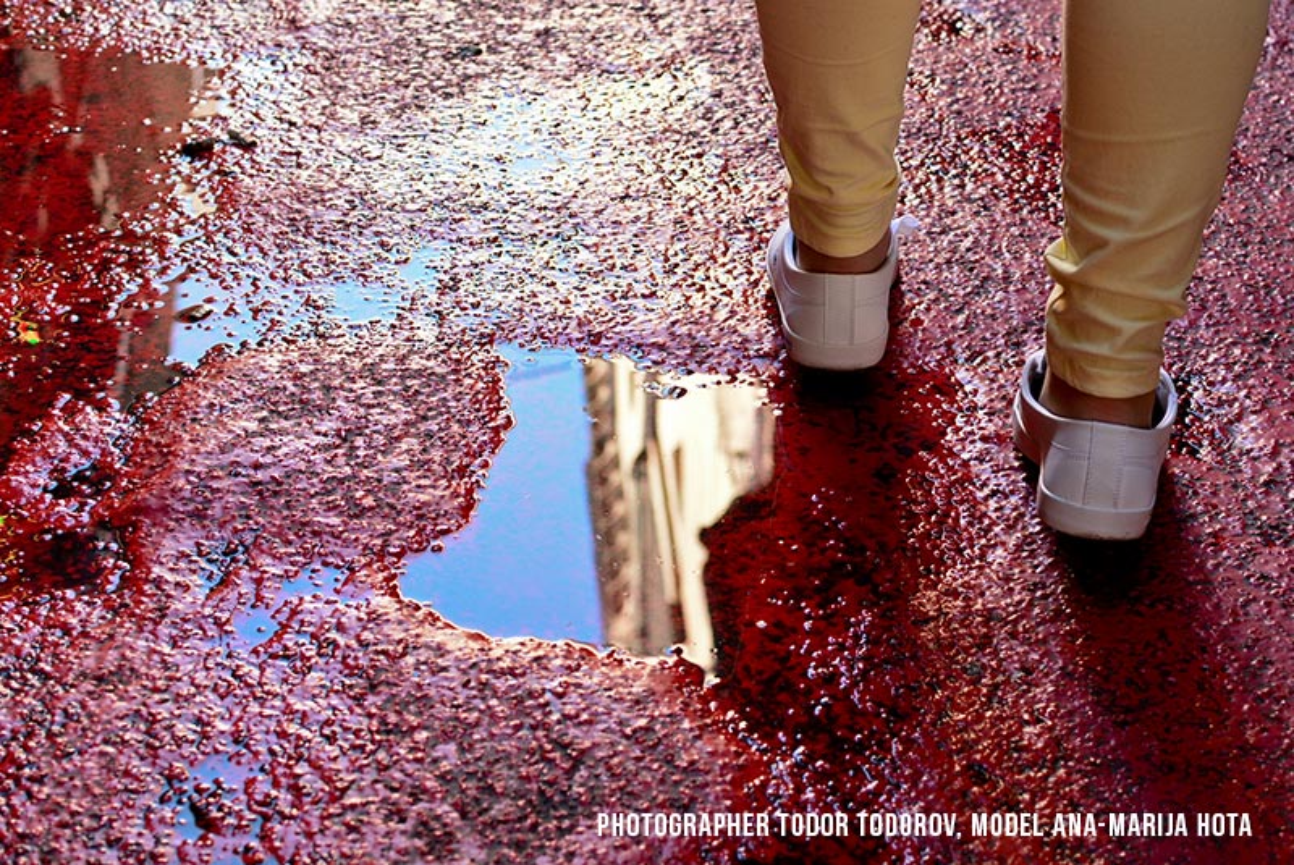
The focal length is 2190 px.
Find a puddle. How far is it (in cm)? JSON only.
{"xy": [602, 506], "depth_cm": 137.8}
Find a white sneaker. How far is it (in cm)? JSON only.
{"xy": [1092, 461], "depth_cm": 130.7}
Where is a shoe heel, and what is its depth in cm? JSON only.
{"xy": [1089, 519], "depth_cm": 132.1}
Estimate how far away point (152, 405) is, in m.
1.454
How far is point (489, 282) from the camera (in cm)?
157.3
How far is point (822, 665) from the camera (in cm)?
126.7
